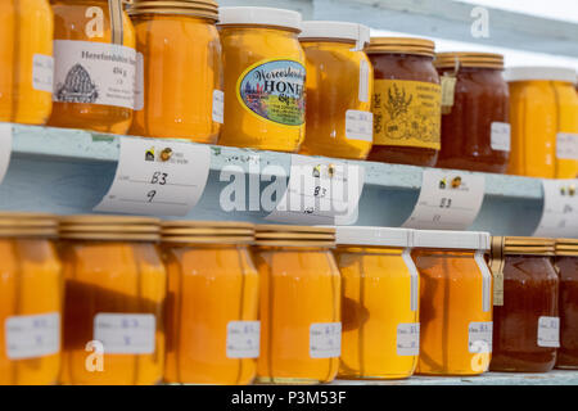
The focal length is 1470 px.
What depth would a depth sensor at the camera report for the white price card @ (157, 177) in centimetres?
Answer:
118.2 cm
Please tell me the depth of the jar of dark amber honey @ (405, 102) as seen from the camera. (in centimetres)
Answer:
138.3 cm
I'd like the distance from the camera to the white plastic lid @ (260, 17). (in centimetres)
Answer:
126.9 cm
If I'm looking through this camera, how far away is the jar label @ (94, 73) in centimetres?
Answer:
113.8 cm
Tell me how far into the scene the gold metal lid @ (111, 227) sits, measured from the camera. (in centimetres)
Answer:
110.2 cm
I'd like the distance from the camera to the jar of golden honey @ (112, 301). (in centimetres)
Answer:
108.5 cm
